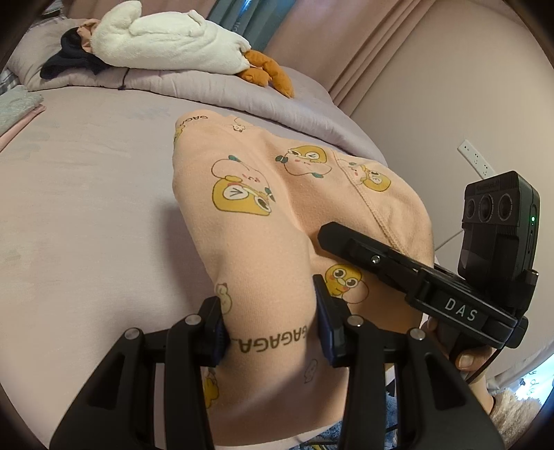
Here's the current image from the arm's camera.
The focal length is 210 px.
How far from the camera would you say the surface at (109, 276) is?
=> 0.144 m
Which would the camera see as farther away: the surface at (99, 202) or the surface at (310, 290)?
=> The surface at (99, 202)
distance camera the surface at (214, 56)
=> 0.380 m
